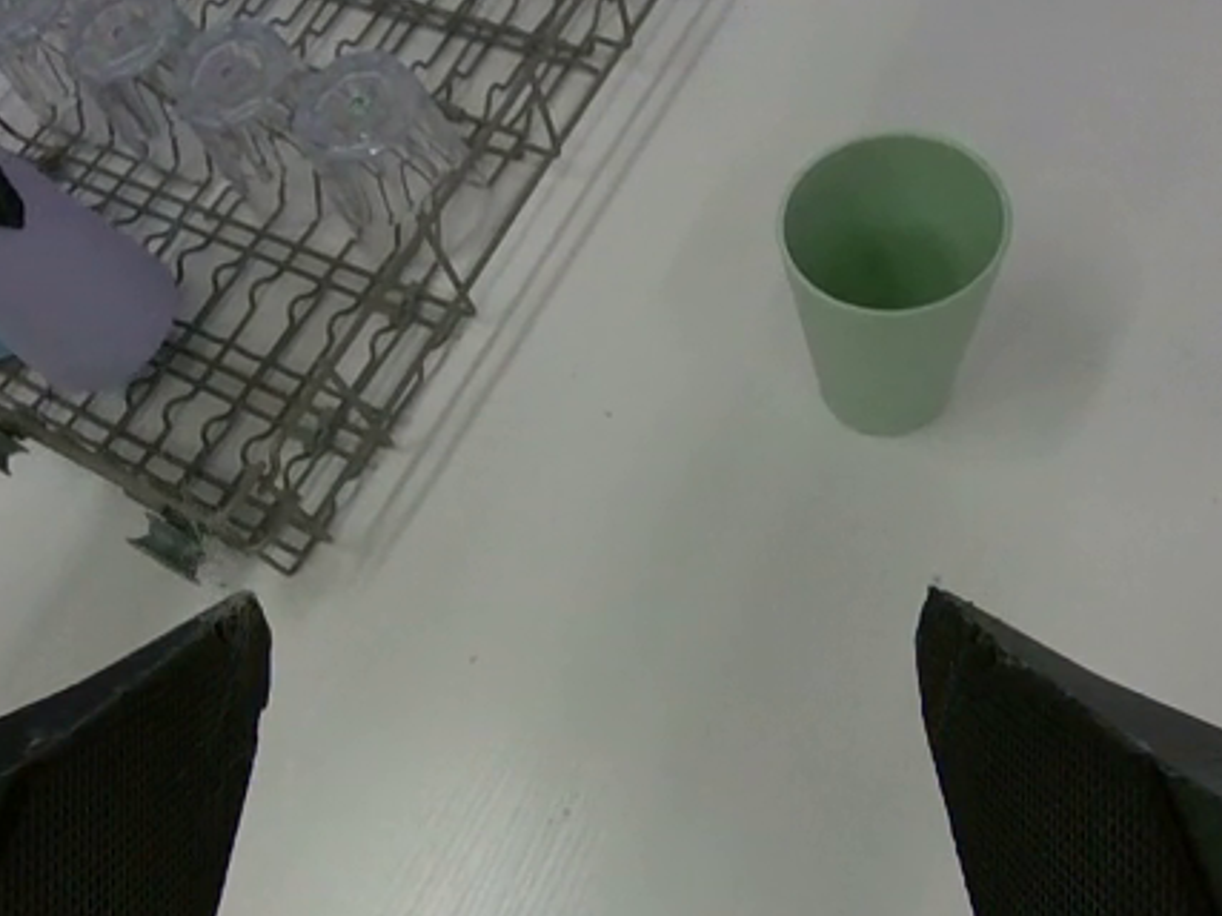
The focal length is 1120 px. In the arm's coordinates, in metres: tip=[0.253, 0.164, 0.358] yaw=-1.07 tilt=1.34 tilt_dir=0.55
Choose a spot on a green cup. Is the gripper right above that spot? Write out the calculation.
Green cup: at (897, 218)
Spot straight below the gripper: (768, 899)
Gap right in the picture: about 0.080 m
Gap up in the picture: about 0.263 m
Picture right, in the arm's axes = (cos(yaw), sin(yaw)) = (cos(-1.07), sin(-1.07)) = (0.480, -0.877)
Picture up, in the arm's axes = (-sin(yaw), cos(yaw)) = (0.877, 0.480)
Move = gap right * picture right + gap up * picture up = 0.080 * (0.480, -0.877) + 0.263 * (0.877, 0.480) = (0.269, 0.056) m
Target = tip + move = (0.253, 0.164) + (0.269, 0.056) = (0.522, 0.220) m
Length of the move = sqrt(0.269^2 + 0.056^2) = 0.275 m
Lined up (within 0.02 m)? 0.275 >= 0.02, so no
